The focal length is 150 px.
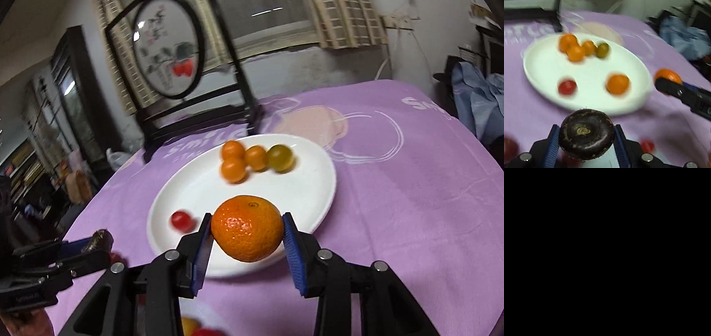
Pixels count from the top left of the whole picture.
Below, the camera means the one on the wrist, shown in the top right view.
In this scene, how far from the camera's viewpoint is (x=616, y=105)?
0.851 ft

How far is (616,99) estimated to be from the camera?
0.887 ft

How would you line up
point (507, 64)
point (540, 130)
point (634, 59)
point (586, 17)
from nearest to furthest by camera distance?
point (540, 130)
point (507, 64)
point (634, 59)
point (586, 17)

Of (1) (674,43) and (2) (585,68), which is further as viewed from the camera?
(1) (674,43)

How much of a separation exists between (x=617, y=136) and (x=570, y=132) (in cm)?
3.3

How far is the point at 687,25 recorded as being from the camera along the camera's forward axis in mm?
1386

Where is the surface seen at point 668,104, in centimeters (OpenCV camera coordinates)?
(13.2, 4.3, 31.4)

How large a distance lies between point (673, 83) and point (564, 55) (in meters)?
0.24

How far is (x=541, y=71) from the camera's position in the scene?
0.872 feet

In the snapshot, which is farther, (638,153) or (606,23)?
(606,23)

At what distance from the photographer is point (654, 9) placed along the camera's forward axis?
4.254ft

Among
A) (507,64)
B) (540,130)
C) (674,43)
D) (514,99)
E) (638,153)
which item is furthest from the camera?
(674,43)

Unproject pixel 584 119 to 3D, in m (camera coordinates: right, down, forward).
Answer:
(-0.017, 0.026, 0.111)

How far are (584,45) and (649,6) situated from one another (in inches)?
47.71

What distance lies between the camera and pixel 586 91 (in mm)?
267

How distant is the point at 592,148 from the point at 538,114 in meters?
0.14

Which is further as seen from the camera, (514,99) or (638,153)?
(514,99)

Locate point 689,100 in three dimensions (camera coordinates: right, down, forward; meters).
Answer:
(0.086, 0.016, 0.144)

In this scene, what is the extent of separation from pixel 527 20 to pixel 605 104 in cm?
36.8

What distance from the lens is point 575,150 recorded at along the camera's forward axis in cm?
9.5

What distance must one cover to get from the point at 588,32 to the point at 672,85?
346 millimetres

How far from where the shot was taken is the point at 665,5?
1.30m

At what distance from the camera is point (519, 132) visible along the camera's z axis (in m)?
0.17
